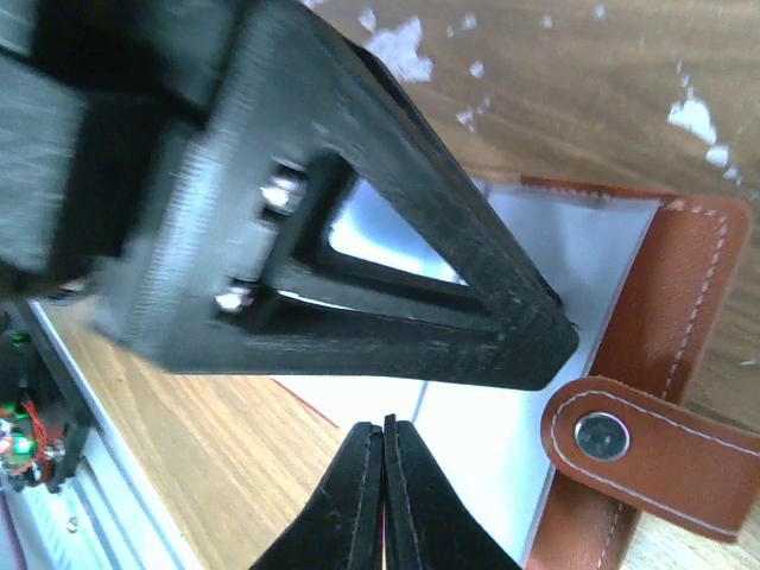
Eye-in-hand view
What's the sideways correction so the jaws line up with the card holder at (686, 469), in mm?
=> Right 60 mm
